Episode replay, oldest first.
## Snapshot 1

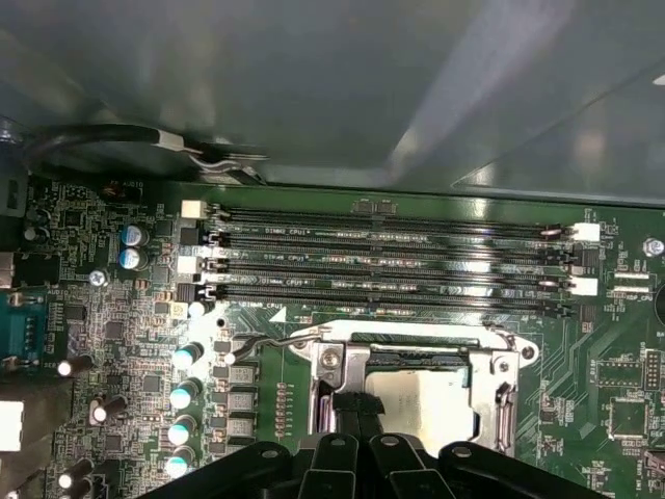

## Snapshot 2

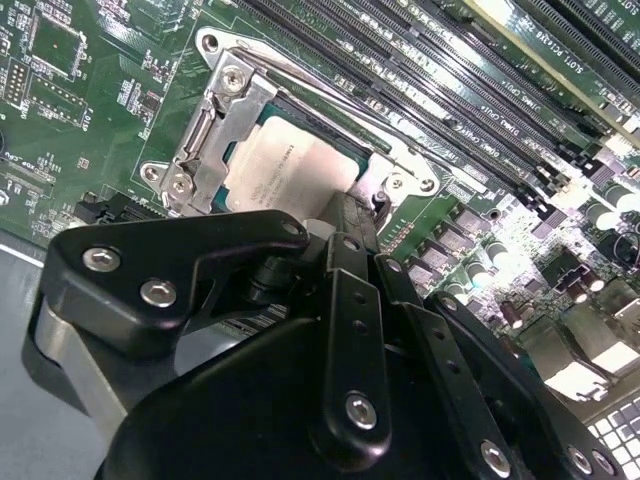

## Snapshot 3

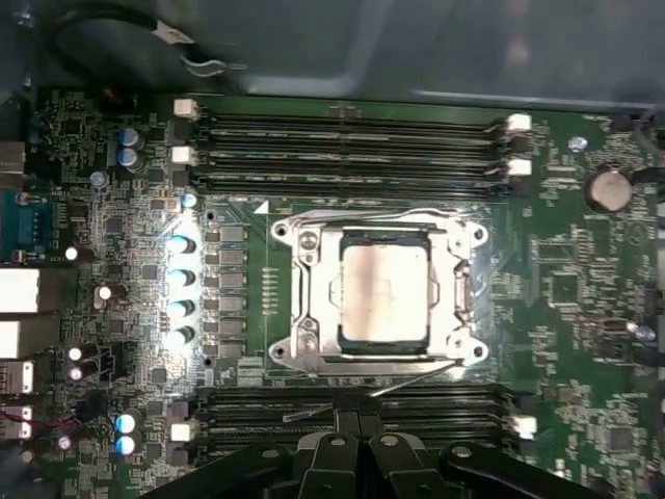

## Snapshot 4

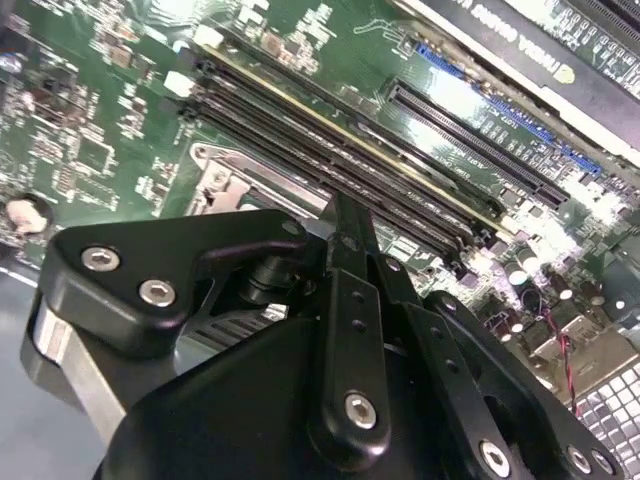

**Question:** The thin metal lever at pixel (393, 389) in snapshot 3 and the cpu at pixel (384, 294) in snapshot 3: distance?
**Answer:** 4.6 centimetres

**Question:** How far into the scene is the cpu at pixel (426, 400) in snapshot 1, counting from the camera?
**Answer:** 16.4 centimetres

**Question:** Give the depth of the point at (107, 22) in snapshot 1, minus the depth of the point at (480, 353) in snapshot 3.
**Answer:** -13.1 centimetres

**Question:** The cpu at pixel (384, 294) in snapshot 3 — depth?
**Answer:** 18.9 centimetres

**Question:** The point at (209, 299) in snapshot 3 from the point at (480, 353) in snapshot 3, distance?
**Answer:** 13.2 centimetres

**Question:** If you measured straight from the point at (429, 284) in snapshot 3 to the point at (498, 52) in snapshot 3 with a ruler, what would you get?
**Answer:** 10.0 centimetres

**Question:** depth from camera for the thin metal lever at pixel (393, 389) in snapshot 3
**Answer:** 19.4 centimetres

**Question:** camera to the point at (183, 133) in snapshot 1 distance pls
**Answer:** 12.5 centimetres

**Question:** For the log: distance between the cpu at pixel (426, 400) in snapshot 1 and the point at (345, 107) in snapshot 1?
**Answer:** 12.0 centimetres

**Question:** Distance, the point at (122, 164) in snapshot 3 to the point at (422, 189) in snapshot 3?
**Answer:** 14.1 centimetres

